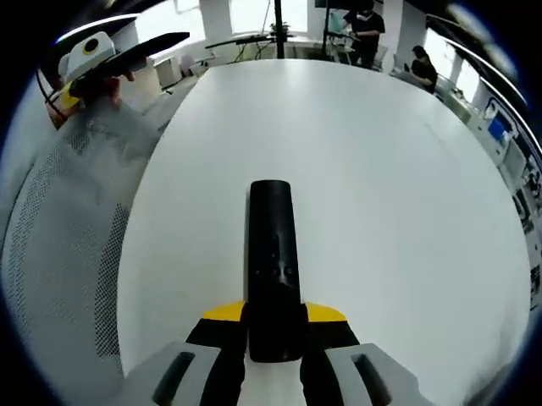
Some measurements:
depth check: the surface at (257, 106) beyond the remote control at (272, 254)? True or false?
true
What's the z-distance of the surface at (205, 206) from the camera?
That's 16.8 centimeters.
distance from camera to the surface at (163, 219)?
16.3 centimeters, roughly.
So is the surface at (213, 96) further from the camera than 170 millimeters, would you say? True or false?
true
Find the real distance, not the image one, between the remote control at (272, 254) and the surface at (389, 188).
Best guess: 15.6 centimeters.
